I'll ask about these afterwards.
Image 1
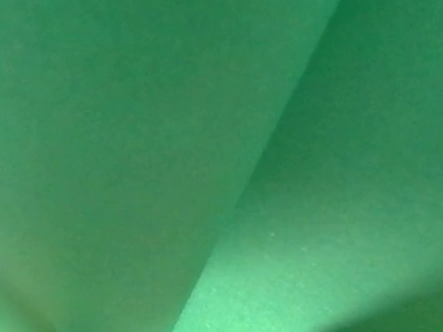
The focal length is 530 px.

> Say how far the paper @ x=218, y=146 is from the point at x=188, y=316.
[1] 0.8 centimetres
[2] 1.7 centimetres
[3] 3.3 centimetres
[3] 3.3 centimetres
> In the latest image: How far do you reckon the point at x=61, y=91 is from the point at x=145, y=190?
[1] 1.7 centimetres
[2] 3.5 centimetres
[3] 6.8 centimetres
[1] 1.7 centimetres
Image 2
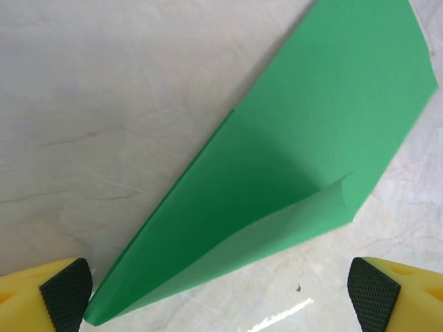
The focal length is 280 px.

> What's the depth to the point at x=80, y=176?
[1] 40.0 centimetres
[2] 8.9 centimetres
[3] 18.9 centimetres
[2] 8.9 centimetres
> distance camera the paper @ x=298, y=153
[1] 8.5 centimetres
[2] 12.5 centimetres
[2] 12.5 centimetres
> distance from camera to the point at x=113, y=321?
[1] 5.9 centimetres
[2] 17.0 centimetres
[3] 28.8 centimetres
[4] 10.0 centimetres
[4] 10.0 centimetres
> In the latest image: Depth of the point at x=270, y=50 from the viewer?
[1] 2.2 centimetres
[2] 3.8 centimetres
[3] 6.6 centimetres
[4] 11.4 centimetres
[4] 11.4 centimetres
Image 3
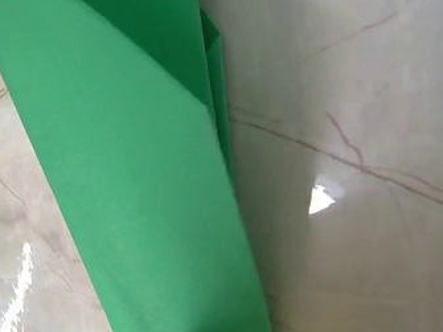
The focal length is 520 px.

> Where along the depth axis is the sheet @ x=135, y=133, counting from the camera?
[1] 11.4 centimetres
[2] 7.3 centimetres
[2] 7.3 centimetres
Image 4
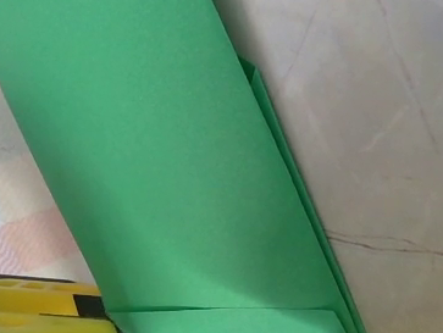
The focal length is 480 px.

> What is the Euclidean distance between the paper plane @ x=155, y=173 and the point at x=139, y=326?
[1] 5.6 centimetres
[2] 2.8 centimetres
[1] 5.6 centimetres
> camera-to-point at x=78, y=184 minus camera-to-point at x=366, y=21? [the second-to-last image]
3.2 centimetres
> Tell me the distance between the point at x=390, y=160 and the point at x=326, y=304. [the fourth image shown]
3.3 centimetres
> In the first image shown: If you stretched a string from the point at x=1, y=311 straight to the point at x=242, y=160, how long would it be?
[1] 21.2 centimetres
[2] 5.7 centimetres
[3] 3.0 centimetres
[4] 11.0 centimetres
[2] 5.7 centimetres
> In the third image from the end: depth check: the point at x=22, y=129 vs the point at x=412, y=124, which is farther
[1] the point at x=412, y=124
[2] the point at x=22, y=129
[1] the point at x=412, y=124
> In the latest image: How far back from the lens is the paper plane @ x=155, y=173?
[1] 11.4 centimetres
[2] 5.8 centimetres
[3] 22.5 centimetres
[1] 11.4 centimetres
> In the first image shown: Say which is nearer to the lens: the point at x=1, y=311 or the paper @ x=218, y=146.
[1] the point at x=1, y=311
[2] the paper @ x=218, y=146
[2] the paper @ x=218, y=146
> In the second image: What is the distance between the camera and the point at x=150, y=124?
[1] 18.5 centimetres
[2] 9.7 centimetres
[2] 9.7 centimetres
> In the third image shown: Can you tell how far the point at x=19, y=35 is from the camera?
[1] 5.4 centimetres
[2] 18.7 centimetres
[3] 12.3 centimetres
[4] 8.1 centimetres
[4] 8.1 centimetres
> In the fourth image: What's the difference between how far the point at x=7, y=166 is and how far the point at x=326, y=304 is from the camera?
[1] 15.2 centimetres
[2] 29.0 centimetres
[1] 15.2 centimetres
